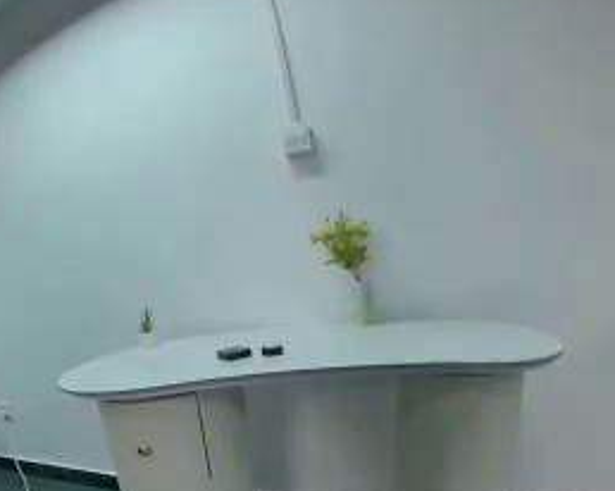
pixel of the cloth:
Not in this picture
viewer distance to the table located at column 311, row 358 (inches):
27
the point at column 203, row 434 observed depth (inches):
27
